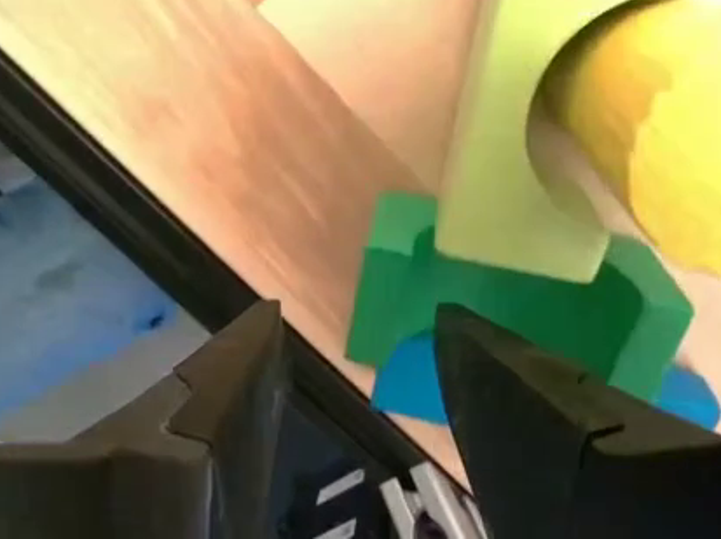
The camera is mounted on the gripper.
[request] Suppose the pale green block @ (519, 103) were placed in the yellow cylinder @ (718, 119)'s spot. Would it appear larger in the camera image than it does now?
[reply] yes
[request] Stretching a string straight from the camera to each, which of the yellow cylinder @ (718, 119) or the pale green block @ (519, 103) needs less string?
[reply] the yellow cylinder
